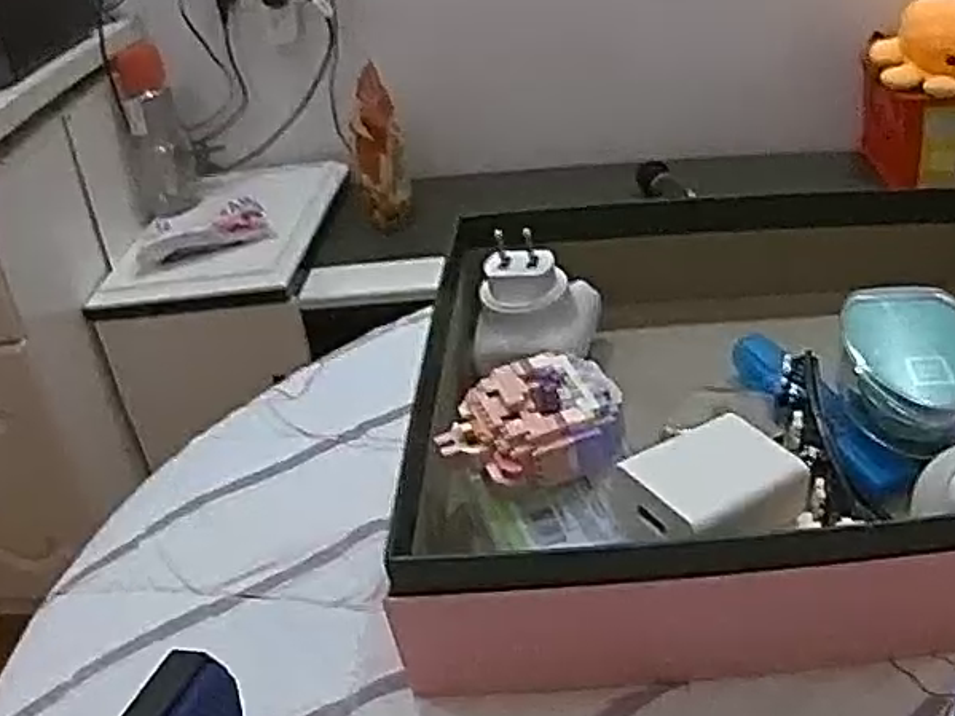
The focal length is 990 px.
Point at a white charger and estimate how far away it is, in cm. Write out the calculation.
Position in the image: (723, 472)
Edge pixels: (611, 485), (803, 466)
Apparent span = sqrt((803 - 611)**2 + (485 - 466)**2) = 193 px
Real span ~ 5.9 cm
Distance from the camera = focal length * real span / apparent span = 990 * 5.9 / 193 = 30.3 cm
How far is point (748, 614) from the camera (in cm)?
28.2
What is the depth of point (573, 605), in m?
0.278
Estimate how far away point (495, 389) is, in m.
0.335
